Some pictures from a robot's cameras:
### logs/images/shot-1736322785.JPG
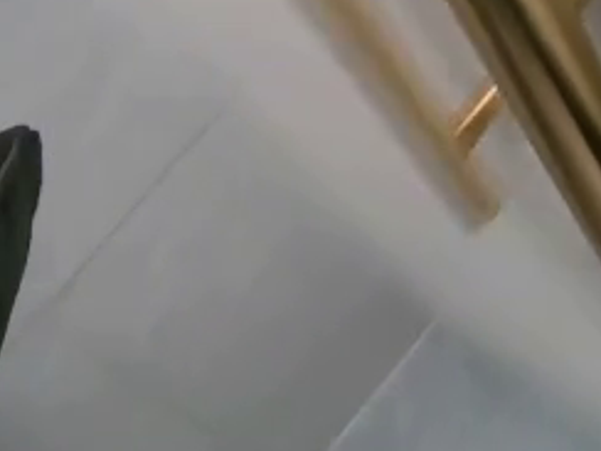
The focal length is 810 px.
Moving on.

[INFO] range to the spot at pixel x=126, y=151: 629 millimetres
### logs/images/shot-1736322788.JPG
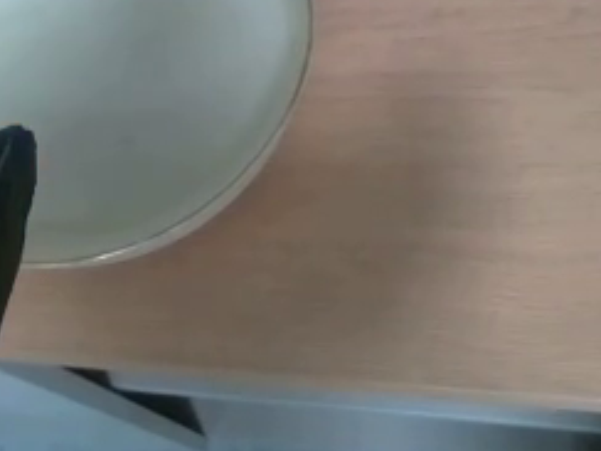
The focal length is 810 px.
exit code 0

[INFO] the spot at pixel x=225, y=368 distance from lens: 237 millimetres
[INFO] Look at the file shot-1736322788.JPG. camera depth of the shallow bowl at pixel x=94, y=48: 275 millimetres
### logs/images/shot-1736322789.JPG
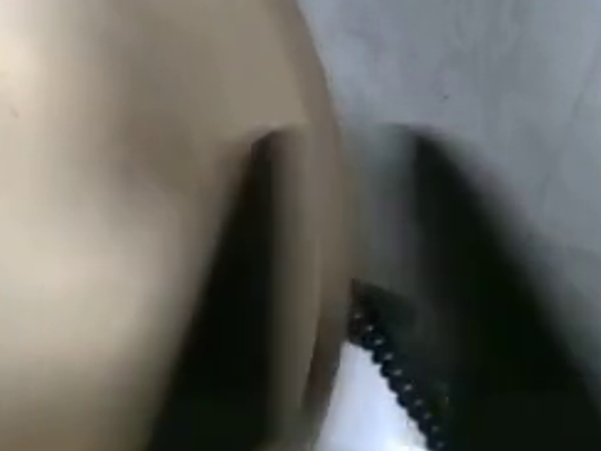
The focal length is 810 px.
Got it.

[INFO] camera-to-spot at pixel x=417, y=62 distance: 687 millimetres
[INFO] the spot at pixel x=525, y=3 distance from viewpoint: 662 millimetres
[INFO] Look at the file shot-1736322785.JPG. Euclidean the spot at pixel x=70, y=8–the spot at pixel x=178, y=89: 107 millimetres
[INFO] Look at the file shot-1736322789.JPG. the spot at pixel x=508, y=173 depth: 676 millimetres
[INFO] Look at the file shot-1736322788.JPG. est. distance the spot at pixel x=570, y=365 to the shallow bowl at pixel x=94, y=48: 183 millimetres
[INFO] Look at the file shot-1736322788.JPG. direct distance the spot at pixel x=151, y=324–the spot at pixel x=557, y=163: 131 millimetres
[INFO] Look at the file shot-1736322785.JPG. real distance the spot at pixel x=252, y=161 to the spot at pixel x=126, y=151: 115 millimetres
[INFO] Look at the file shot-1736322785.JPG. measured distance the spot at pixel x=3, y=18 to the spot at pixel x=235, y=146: 216 millimetres
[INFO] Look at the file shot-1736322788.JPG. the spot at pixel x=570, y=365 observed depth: 222 millimetres
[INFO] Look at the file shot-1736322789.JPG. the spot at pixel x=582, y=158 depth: 662 millimetres
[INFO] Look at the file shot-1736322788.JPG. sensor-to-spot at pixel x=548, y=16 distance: 256 millimetres
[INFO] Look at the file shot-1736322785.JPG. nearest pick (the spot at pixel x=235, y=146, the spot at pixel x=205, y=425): The spot at pixel x=235, y=146
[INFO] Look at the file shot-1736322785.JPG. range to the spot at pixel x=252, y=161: 693 millimetres
